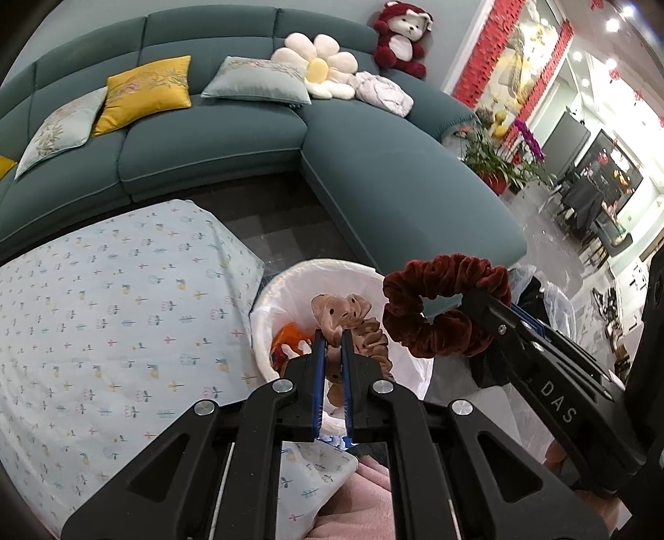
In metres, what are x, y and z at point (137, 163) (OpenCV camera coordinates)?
(-0.624, -0.338, 0.584)

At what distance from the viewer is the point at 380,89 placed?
114.1cm

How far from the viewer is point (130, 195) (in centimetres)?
65.1

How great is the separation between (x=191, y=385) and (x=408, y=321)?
10.36 inches

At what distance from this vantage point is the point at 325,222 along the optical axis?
1.12 meters

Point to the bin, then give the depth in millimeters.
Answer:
(266, 308), 307 millimeters

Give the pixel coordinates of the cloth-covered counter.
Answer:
(104, 291)

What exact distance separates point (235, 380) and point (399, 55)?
1.88 meters

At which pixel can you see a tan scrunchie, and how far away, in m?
[353, 320], 0.144 m

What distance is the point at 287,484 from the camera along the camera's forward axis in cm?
21.3

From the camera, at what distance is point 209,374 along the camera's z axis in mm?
269

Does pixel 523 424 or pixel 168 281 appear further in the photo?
pixel 523 424

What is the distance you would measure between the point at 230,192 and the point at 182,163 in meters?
0.40

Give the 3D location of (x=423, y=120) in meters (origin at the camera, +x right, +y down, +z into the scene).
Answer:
(0.501, -0.832, 1.183)

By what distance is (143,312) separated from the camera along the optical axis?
284 millimetres

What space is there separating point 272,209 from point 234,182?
258 millimetres

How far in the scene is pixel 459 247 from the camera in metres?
0.62

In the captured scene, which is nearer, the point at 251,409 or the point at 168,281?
the point at 251,409

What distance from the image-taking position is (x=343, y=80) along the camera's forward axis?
112.7cm

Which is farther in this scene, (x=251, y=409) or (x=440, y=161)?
(x=440, y=161)
